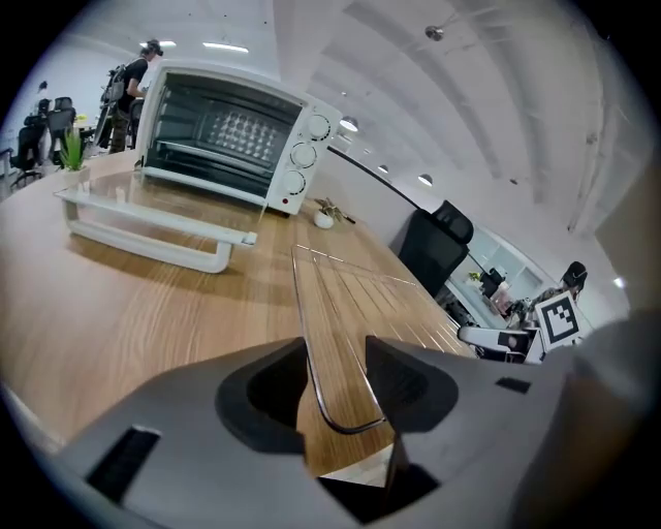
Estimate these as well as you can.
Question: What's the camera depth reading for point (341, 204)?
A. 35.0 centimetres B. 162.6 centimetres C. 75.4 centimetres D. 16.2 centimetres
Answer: C

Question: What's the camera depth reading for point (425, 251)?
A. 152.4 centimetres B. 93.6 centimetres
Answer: B

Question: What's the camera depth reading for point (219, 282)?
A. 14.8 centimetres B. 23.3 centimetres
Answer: A

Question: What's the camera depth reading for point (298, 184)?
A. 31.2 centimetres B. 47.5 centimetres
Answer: A

